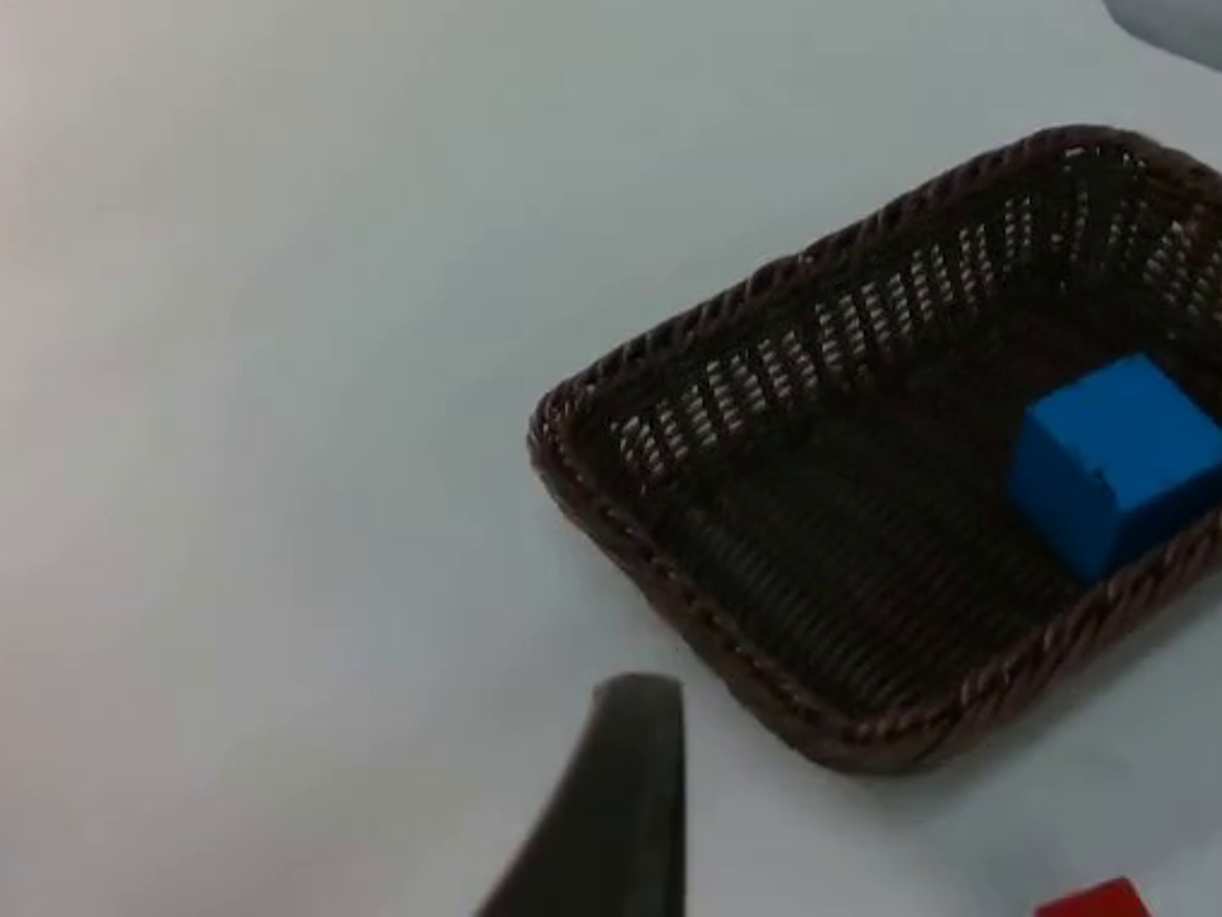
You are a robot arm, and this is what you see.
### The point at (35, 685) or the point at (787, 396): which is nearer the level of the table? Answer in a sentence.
The one that's lower is the point at (35, 685).

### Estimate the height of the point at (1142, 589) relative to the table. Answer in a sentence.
The point at (1142, 589) is 7.0 centimetres above the table.

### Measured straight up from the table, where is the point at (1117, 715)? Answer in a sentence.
Measured up from the table, the point at (1117, 715) is at 0.0 centimetres.

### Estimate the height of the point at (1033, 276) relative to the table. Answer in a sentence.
The point at (1033, 276) is 1.7 centimetres above the table.

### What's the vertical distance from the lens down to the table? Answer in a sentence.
The lens's height over the table is 43.5 centimetres.

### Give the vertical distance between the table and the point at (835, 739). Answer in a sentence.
Measured up from the table, the point at (835, 739) is at 6.6 centimetres.

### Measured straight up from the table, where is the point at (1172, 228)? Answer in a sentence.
Relative to the table, the height of the point at (1172, 228) is 4.8 centimetres.

